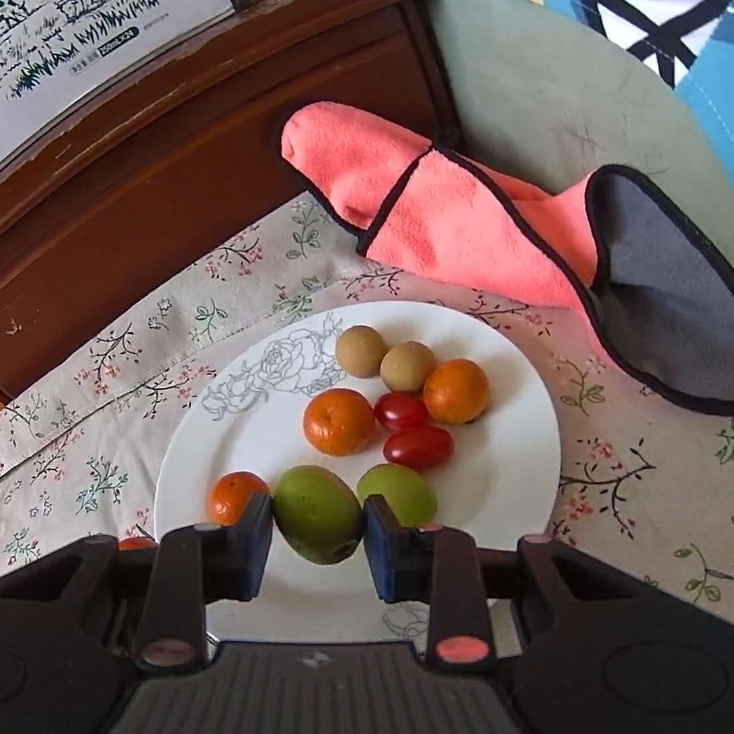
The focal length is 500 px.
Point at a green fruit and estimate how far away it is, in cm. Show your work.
Location: (315, 510)
Edge pixels: (284, 536), (351, 491)
Size in the image = √((351 − 284)² + (536 − 491)²) = 81 px
Real size ≈ 2.2 cm
Distance = focal length × real size / size in the image = 500 × 2.2 / 81 = 13.6 cm
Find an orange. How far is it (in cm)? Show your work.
Location: (338, 419)
Edge pixels: (302, 422), (374, 422)
Size in the image = 374 − 302 = 72 px
Real size ≈ 3.3 cm
Distance = focal length × real size / size in the image = 500 × 3.3 / 72 = 22.9 cm
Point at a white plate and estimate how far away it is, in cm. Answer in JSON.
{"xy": [498, 486], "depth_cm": 20.0}
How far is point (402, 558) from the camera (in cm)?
9.6
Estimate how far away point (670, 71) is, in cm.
13.3
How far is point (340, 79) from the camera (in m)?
0.298
